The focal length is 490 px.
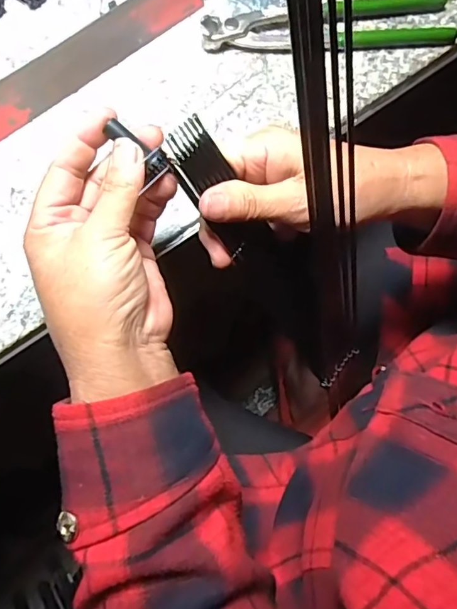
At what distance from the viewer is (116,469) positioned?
0.736 ft

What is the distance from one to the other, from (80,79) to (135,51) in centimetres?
5.3

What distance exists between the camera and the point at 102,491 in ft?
0.741

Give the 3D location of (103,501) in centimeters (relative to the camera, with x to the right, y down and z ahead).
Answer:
(-5.6, 8.6, 22.6)

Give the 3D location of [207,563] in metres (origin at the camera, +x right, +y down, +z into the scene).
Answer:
(-0.010, 0.113, 0.230)

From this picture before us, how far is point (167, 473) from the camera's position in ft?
0.755

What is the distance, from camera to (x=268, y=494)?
422 mm

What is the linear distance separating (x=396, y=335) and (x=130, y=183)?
1.114 ft

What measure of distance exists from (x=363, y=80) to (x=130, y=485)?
0.329 m

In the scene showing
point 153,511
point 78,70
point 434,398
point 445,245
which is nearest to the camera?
point 153,511

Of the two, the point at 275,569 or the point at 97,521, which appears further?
the point at 275,569

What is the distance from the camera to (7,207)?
0.339 meters

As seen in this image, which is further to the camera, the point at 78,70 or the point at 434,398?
the point at 78,70

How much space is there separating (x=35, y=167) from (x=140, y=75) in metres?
0.113

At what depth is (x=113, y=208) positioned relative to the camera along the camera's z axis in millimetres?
230

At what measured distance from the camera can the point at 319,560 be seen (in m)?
0.311

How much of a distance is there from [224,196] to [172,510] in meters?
0.154

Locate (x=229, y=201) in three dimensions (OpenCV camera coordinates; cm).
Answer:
(0.0, -5.7, 26.1)

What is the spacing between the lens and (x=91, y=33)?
35.9 centimetres

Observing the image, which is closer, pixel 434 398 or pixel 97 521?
pixel 97 521

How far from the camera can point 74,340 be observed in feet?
0.720

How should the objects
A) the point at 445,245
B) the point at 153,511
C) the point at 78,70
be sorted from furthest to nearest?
the point at 78,70, the point at 445,245, the point at 153,511

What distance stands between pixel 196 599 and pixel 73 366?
115mm
